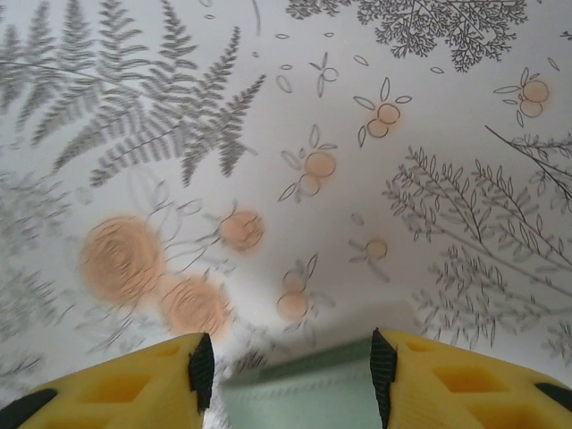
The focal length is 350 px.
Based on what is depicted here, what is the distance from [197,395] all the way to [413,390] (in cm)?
4.7

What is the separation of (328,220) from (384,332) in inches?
2.72

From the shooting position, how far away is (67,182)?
165 mm

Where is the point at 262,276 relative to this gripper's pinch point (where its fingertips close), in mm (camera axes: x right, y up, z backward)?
(-12, 9, -57)

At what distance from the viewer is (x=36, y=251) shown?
16.3 centimetres

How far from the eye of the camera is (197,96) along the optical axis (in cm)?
16.3

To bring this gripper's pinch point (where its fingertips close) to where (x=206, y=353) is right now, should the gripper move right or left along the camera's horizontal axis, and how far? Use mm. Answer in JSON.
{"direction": "left", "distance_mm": 22}

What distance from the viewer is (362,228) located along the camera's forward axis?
147 mm

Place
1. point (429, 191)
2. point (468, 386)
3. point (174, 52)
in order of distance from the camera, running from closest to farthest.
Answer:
1. point (468, 386)
2. point (429, 191)
3. point (174, 52)

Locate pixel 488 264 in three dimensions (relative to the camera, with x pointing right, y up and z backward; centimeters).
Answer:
(8.1, -2.1, -14.0)

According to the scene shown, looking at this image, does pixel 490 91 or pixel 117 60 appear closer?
pixel 490 91

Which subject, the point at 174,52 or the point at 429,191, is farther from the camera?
the point at 174,52

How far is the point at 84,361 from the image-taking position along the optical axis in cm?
15.5

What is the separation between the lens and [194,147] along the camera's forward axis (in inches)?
6.29

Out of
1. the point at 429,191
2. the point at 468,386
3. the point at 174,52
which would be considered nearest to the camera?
the point at 468,386

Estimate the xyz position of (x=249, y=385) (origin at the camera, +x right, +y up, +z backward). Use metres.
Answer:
(-0.015, -0.068, -0.138)

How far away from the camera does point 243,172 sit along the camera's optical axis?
15.6 centimetres

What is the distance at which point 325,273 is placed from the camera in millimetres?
147

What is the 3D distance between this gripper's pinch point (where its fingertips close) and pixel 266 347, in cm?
5.8

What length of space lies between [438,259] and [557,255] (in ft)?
0.151

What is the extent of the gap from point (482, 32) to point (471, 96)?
0.030 m

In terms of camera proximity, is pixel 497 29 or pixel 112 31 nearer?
pixel 497 29

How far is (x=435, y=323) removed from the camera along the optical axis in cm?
14.0

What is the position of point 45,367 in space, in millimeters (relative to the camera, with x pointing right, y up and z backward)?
(-110, -69, -156)

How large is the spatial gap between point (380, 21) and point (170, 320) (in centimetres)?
16.3

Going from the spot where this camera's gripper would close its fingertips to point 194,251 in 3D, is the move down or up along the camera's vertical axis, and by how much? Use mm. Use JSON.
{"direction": "up", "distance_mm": 19}

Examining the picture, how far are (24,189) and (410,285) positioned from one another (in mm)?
184
